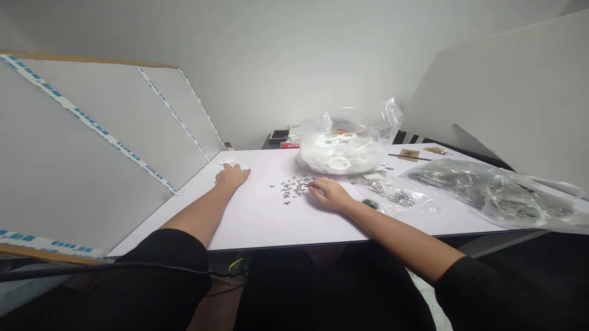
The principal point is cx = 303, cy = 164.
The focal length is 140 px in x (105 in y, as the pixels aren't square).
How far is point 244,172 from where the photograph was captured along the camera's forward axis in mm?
546

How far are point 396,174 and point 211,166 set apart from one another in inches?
29.90

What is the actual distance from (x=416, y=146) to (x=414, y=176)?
40.5cm

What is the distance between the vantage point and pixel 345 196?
358 millimetres

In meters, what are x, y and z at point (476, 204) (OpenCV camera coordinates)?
(0.479, 0.146, 0.401)

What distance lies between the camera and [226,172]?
49.9cm

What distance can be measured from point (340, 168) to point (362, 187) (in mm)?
115

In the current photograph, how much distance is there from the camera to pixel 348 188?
47.1cm

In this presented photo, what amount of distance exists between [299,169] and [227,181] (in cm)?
26.2

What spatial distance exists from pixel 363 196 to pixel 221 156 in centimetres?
69.2

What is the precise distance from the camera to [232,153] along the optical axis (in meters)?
0.770

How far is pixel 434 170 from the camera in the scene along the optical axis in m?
0.484

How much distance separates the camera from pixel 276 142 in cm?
112.5

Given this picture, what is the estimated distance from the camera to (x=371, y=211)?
33.1 centimetres

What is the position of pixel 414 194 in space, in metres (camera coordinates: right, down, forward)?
(0.296, 0.103, 0.384)

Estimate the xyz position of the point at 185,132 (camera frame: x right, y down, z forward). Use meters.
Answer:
(-0.440, -0.161, 0.545)

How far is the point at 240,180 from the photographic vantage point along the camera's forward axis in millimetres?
505
